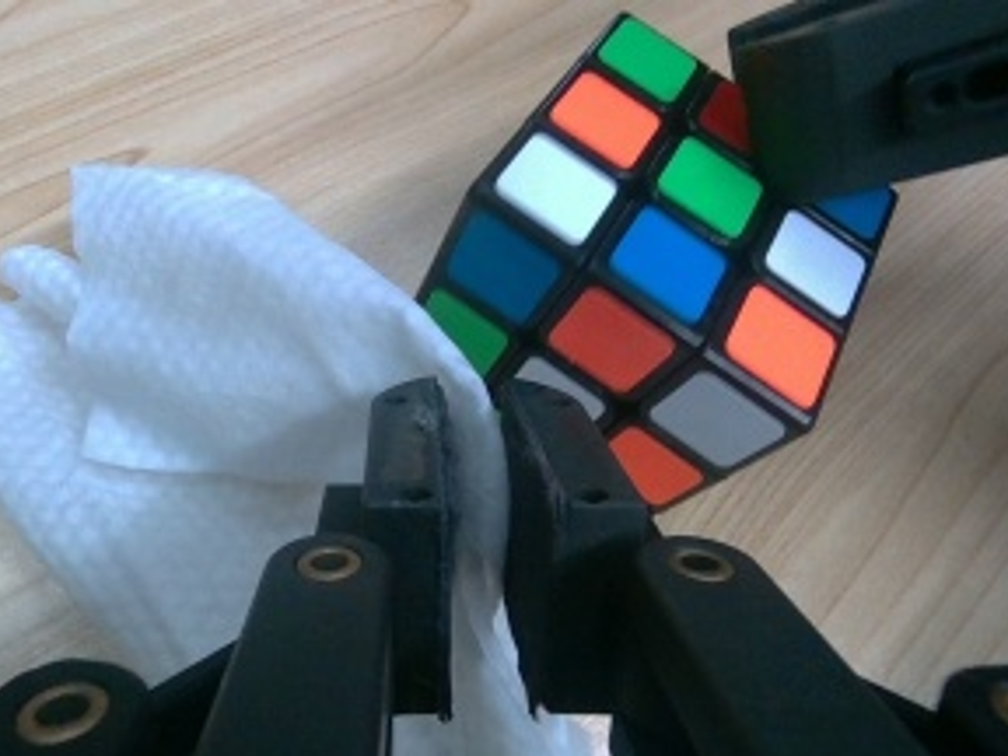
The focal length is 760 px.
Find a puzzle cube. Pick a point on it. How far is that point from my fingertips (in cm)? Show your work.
Where the fingertips would meet: at (468, 464), depth ≈ 11.2 cm
Puzzle cube: at (638, 285), depth ≈ 10.1 cm
Forward = object depth - fingertip depth = 10.1 - 11.2 = -1.1 cm
Right of the fingertips ≈ 2.2 cm
Down from the fingertips ≈ -2.5 cm
Total distance = sqrt(forward^2 + right^2 + down^2) = sqrt((-1.1)^2 + 2.2^2 + (-2.5)^2) = 3.5 cm
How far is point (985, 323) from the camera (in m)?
0.194
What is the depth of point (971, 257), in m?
0.203
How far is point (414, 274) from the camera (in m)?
0.164
